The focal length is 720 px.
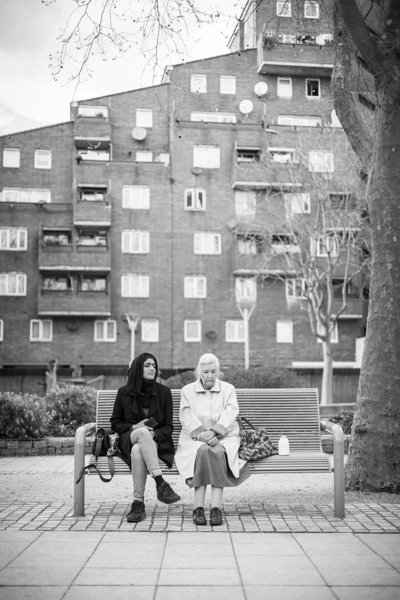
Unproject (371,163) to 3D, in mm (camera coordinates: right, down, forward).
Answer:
(2107, -1684, 8836)

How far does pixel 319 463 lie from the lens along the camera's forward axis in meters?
7.37

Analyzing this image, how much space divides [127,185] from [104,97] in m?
7.69

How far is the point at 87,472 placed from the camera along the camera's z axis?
285 inches

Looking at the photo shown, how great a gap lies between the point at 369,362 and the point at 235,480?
2.33 meters

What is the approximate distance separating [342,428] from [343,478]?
576 cm

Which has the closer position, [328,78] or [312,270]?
[312,270]

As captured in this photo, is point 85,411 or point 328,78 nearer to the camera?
point 85,411

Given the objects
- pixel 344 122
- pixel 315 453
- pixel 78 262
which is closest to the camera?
pixel 315 453

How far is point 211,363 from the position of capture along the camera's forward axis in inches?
288

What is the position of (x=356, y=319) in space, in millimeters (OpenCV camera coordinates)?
(10385, 1324, 47562)

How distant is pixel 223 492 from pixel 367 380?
7.06 ft

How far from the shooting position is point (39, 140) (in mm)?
50062

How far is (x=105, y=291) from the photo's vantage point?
46.3 meters

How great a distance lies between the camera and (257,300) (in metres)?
47.5

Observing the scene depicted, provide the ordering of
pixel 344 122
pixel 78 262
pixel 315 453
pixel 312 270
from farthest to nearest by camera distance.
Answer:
pixel 78 262, pixel 312 270, pixel 344 122, pixel 315 453

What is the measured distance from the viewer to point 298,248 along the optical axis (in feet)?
139

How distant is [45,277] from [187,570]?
43464 mm

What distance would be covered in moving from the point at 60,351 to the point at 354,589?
141 feet

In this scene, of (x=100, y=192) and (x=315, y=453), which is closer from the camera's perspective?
(x=315, y=453)

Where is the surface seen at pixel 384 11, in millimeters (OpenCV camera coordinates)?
(2304, -3609, 8977)

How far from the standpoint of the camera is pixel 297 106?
50.6 m

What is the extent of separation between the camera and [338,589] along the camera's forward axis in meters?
4.50
